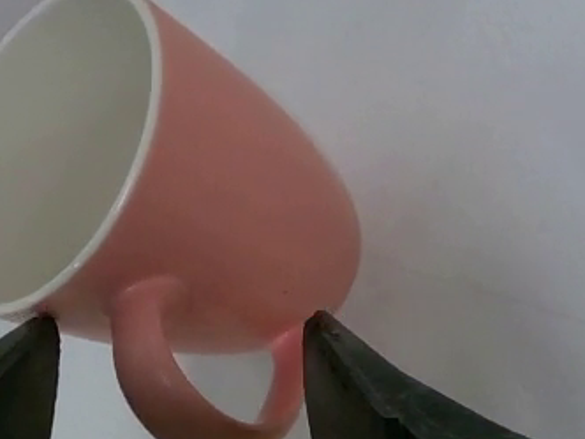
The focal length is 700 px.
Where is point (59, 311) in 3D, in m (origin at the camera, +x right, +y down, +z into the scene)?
(-0.046, 0.018, 0.132)

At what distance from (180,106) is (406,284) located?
0.098 metres

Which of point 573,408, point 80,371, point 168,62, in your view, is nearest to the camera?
point 168,62

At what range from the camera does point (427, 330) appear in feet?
0.636

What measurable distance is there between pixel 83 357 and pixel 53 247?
10.9 cm

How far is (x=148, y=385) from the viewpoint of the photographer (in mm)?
126

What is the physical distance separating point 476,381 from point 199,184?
0.094 metres

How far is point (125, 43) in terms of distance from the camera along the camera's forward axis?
6.26 inches

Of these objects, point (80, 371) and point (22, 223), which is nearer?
point (22, 223)

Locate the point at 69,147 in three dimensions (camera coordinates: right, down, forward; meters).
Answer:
(-0.059, -0.019, 0.178)

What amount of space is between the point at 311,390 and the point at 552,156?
0.317ft

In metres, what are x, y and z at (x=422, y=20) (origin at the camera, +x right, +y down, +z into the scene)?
(0.040, -0.063, 0.229)

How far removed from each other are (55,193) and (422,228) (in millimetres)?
103

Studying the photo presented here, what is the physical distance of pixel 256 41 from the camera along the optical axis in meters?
0.271

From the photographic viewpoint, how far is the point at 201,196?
5.22 inches

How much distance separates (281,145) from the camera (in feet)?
0.528

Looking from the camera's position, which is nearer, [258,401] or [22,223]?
[22,223]

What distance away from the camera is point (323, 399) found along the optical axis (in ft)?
0.405

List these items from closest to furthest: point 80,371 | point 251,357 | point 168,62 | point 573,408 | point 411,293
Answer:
1. point 168,62
2. point 573,408
3. point 411,293
4. point 251,357
5. point 80,371

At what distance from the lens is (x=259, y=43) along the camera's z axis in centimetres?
26.9

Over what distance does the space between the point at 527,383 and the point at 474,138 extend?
0.069 meters

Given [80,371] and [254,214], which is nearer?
[254,214]

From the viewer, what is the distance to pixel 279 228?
0.508ft
